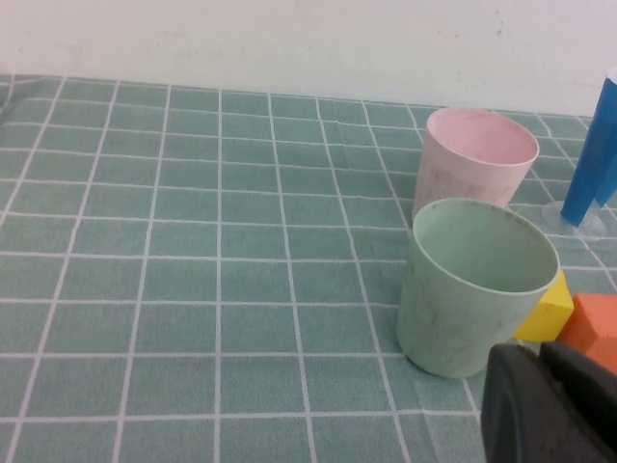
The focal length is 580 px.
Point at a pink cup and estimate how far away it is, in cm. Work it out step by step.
Position in the image: (472, 163)
Edge pixels: (420, 162), (524, 176)
Apparent size = √((524 - 420)² + (176 - 162)²) = 105 px
Physical size ≈ 7.4 cm
Depth = focal length × physical size / apparent size = 580 × 7.4 / 105 = 40.9 cm
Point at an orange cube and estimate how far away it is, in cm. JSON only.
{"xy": [592, 326], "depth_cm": 35.8}
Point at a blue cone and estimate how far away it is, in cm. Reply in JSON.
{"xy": [594, 159], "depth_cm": 45.9}
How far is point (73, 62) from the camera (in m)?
0.590
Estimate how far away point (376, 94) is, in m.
0.653
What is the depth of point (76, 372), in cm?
32.7
